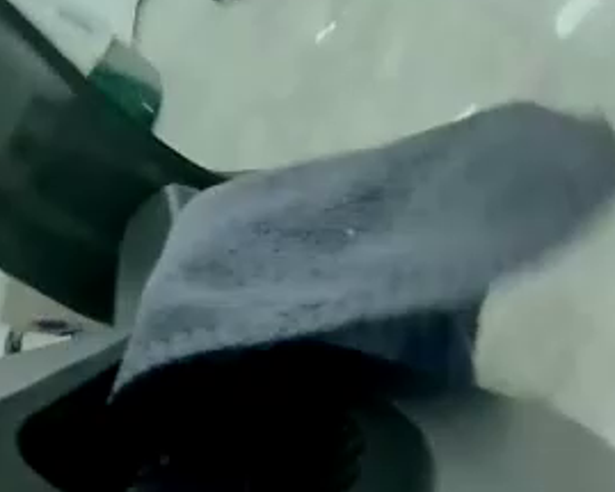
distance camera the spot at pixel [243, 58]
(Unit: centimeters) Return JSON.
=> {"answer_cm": 169.6}
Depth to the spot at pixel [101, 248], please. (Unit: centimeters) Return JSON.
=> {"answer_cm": 45.8}
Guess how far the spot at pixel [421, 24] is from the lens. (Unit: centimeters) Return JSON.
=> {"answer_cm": 97.4}
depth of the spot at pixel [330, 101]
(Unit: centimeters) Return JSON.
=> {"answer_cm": 119.1}
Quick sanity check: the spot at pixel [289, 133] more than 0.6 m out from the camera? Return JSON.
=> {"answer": true}
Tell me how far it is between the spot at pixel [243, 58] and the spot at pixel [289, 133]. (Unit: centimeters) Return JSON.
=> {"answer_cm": 75.6}
